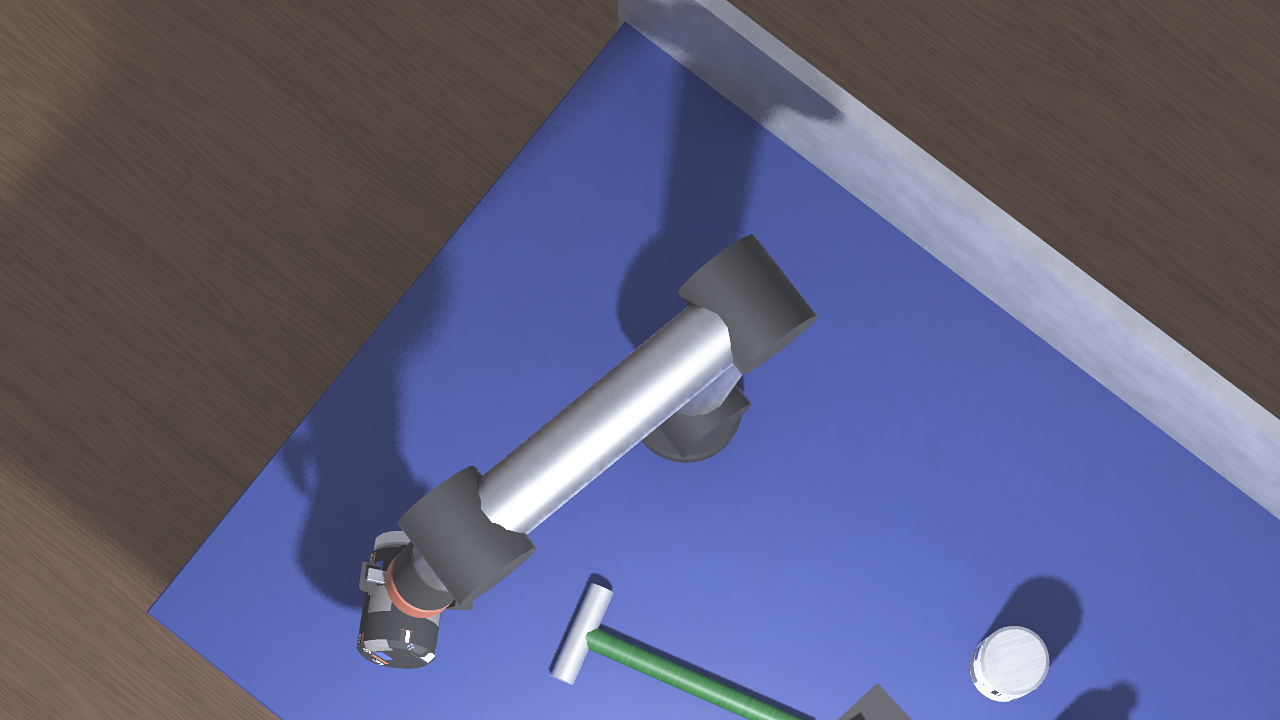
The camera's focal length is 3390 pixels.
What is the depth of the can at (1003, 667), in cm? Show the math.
Actual size ≈ 8.7 cm
Endpoints: (976, 685), (1042, 642)
Size in the image = √((1042 - 976)² + (685 - 642)²) = 79 px
Depth = focal length · actual size / size in the image = 3390 · 8.7 / 79 = 373.3 cm
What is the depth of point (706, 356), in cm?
333.0
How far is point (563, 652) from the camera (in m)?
3.69
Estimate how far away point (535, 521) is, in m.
3.35
